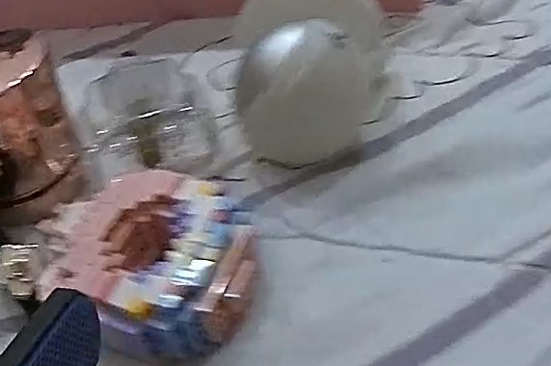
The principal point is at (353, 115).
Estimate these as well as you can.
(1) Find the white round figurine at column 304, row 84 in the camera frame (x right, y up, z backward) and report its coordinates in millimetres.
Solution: (-11, 12, -166)
